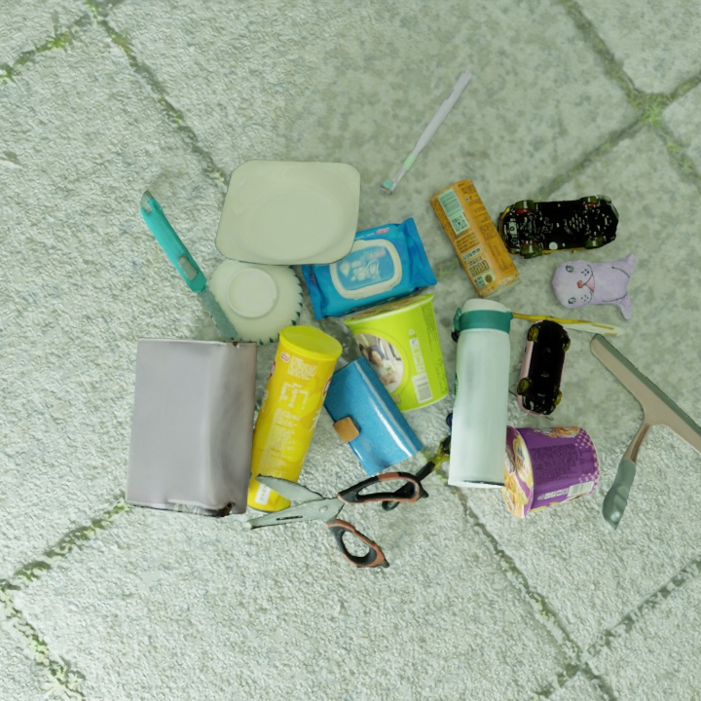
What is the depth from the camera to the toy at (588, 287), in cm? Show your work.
Edge pixels: (551, 282), (629, 282)
Real size parallel to the image plane ~ 9.8 cm
Size in pixels = 629 - 551 = 78 px
Focal length ~ 890 px
Distance = focal length * real size / size in pixels = 890 * 9.8 / 78 = 111.8 cm
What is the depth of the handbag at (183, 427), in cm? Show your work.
Edge pixels: (190, 340), (190, 513)
Real size parallel to the image plane ~ 19.7 cm
Size in pixels = 513 - 340 = 173 px
Distance = focal length * real size / size in pixels = 890 * 19.7 / 173 = 101.3 cm
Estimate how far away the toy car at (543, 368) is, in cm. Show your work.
Edge pixels: (553, 320), (533, 414)
Real size parallel to the image plane ~ 11.8 cm
Size in pixels = sqrt((553 - 533)**2 + (414 - 320)**2) = 96 px
Distance = focal length * real size / size in pixels = 890 * 11.8 / 96 = 109.4 cm
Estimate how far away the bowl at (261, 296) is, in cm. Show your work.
Edge pixels: (209, 289), (302, 289)
Real size parallel to the image plane ~ 11.0 cm
Size in pixels = 302 - 209 = 93 px
Distance = focal length * real size / size in pixels = 890 * 11.0 / 93 = 105.3 cm
